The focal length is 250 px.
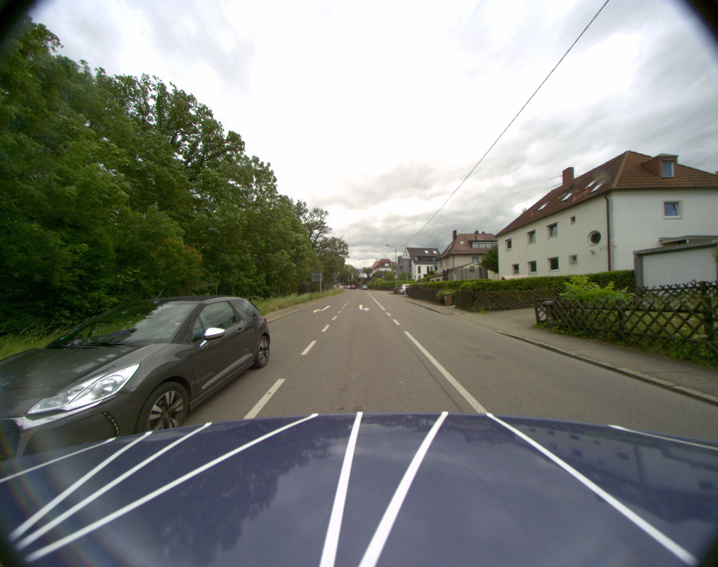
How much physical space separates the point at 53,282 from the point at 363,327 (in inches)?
412

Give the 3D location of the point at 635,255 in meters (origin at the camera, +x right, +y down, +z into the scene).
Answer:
(14.54, -1.65, 13.32)

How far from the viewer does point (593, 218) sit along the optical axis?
56.9ft

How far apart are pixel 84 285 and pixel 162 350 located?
1152cm

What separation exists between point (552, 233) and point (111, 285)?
30677mm

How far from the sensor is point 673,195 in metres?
15.9

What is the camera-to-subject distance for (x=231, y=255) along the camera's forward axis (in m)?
21.4

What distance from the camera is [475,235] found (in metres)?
47.6

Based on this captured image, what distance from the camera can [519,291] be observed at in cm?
1345

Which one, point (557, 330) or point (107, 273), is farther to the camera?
point (107, 273)

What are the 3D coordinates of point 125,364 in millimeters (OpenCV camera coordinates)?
(-2371, 792, 2547)

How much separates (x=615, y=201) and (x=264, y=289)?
2839 centimetres

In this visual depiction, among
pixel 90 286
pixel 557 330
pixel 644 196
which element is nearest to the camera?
pixel 557 330

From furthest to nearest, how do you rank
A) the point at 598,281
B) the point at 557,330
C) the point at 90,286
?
the point at 598,281, the point at 90,286, the point at 557,330

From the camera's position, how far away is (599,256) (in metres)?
16.9

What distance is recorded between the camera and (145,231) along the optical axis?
478 inches

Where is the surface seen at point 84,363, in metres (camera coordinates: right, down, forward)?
(-2.77, 0.78, 2.53)

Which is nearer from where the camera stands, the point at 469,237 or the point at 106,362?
the point at 106,362

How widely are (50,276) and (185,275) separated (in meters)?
4.89

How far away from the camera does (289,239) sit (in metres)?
25.7

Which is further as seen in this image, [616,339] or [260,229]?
[260,229]

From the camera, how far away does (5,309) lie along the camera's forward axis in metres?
8.04

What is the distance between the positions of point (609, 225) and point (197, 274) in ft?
83.2
